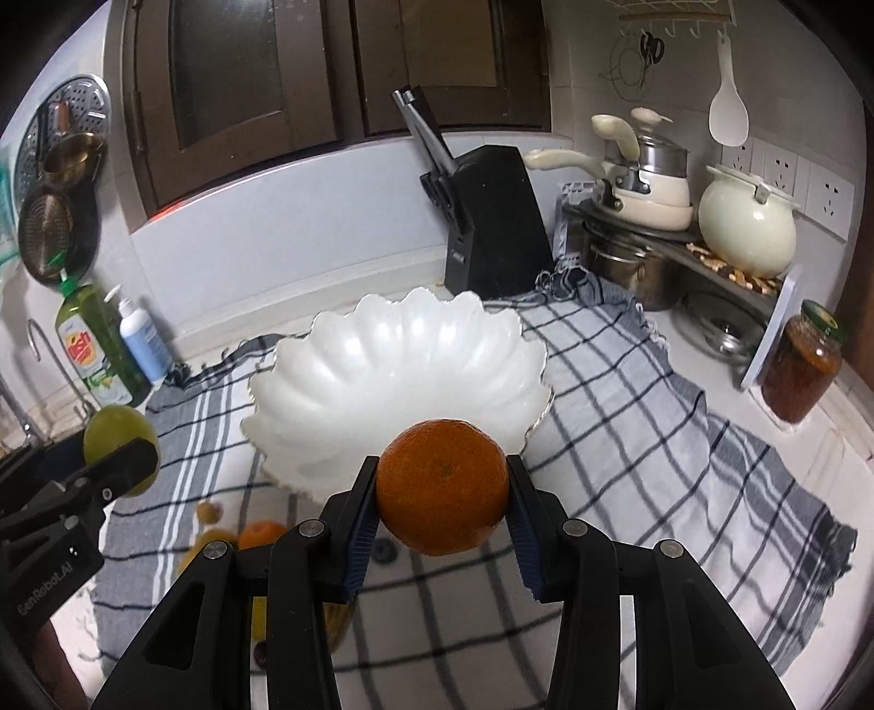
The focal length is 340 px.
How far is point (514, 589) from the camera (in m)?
0.21
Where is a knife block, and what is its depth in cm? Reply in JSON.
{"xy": [498, 250], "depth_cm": 45.0}
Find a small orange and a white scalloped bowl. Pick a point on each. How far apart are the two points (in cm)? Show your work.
Small orange: pixel (441, 477), depth: about 9.3 cm
White scalloped bowl: pixel (375, 371), depth: about 39.2 cm
Difference in the image plane: about 8.5 cm
Depth difference = 39.2 - 9.3 = 29.9 cm
Straight-line distance = sqrt(difference in the image plane^2 + depth difference^2) = sqrt(8.5^2 + 29.9^2) = 31.1 cm
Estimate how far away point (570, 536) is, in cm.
6.9
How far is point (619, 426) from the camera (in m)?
0.30
